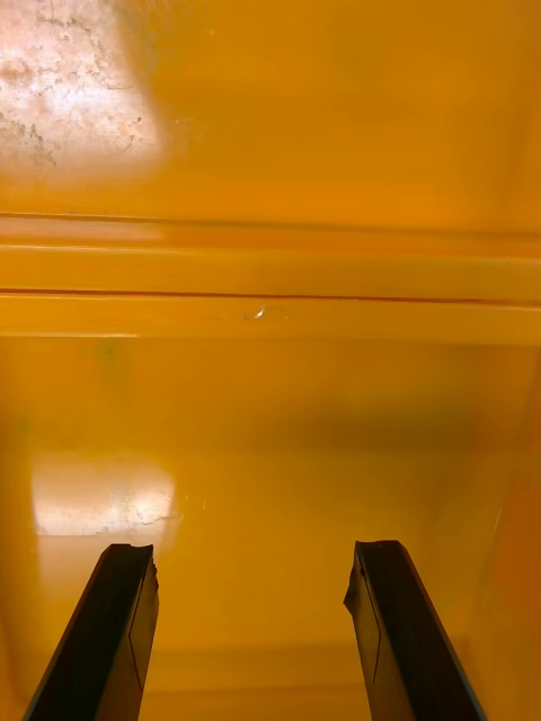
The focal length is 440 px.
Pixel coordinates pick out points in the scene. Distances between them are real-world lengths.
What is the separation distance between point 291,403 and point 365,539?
10.3cm

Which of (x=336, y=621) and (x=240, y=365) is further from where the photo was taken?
(x=336, y=621)

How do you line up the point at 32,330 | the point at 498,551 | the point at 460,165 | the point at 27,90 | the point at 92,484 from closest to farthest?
the point at 32,330 < the point at 27,90 < the point at 460,165 < the point at 92,484 < the point at 498,551

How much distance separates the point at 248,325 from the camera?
151 mm

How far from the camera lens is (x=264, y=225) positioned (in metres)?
0.20

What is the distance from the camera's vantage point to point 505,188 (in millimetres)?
205

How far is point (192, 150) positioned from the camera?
19.1cm

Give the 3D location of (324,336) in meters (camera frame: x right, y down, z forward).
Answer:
(0.022, -0.005, 0.154)

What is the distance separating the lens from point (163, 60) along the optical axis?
17.9cm

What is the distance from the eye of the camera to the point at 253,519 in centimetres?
25.4

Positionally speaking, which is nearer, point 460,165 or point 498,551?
point 460,165

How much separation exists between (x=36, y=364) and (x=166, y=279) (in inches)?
4.31

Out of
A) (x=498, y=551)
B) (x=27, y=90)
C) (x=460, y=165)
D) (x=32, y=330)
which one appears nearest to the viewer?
(x=32, y=330)

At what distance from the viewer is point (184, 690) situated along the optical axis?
0.29 meters

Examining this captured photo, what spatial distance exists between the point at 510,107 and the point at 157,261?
172 millimetres

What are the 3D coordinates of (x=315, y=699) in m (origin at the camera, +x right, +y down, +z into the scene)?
(0.038, 0.242, 0.303)

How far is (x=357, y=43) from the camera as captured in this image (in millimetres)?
181

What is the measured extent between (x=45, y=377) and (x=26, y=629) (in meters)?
0.17

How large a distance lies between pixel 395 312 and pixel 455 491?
6.21 inches

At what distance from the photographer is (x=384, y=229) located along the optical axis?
206 millimetres

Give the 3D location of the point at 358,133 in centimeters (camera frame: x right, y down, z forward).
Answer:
(4.3, -9.5, 19.3)

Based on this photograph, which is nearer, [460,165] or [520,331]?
[520,331]

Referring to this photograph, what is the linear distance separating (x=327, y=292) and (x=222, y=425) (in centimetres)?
11.0
